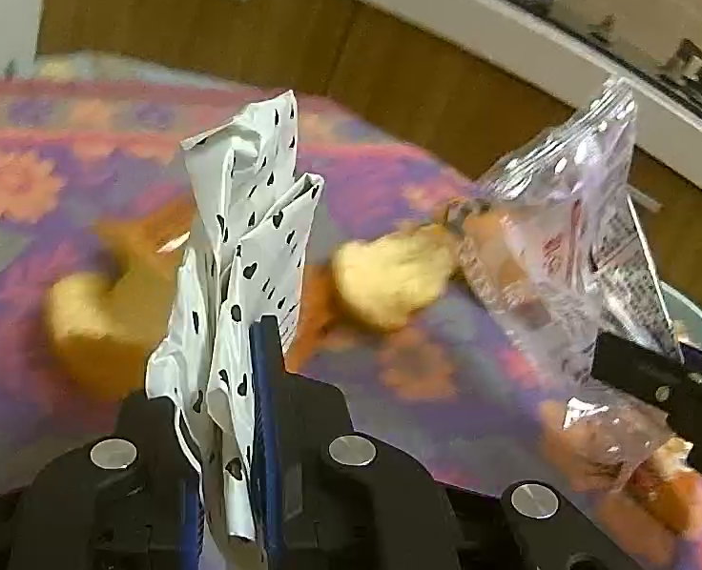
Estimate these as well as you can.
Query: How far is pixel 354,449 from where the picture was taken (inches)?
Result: 3.3 in
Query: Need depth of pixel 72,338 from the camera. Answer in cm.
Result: 17.5 cm
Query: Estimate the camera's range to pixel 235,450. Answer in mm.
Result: 91 mm
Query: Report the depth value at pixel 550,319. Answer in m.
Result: 0.234 m
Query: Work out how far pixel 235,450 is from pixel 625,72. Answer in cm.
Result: 59.2 cm
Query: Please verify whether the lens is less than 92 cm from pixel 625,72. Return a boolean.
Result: True
